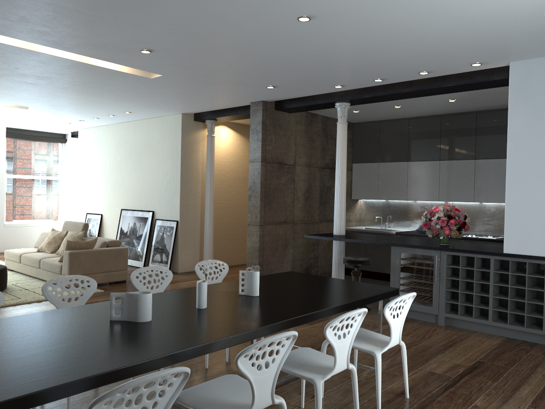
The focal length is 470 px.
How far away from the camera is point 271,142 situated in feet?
25.1

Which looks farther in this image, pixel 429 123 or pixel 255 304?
pixel 429 123

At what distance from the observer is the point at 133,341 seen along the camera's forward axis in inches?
95.4

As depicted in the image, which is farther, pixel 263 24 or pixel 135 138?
pixel 135 138

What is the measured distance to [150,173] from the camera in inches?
373

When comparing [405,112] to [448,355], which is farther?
[405,112]

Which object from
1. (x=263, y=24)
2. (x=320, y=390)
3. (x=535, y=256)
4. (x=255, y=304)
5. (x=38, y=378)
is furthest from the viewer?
(x=535, y=256)

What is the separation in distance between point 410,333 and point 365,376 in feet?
4.97

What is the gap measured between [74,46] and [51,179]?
834 centimetres

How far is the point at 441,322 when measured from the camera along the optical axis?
18.4 feet

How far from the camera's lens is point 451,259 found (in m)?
5.69

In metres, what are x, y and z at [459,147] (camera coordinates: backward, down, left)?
(-8.08, -0.98, -3.20)

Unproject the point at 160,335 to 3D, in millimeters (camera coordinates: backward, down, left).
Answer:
(-2534, 702, 599)

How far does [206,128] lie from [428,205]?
4495mm

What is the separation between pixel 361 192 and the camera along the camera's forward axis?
9.34 metres

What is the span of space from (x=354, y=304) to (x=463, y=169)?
5.42 meters

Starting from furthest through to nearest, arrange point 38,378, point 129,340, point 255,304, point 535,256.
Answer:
point 535,256 > point 255,304 > point 129,340 > point 38,378

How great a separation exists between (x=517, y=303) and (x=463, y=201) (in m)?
2.97

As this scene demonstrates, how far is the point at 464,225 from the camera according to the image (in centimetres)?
571

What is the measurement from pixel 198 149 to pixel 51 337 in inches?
272

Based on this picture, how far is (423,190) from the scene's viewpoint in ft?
27.9

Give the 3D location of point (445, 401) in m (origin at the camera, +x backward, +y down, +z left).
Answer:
(-3.51, 1.46, -1.28)

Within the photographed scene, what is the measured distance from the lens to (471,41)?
4.45 metres
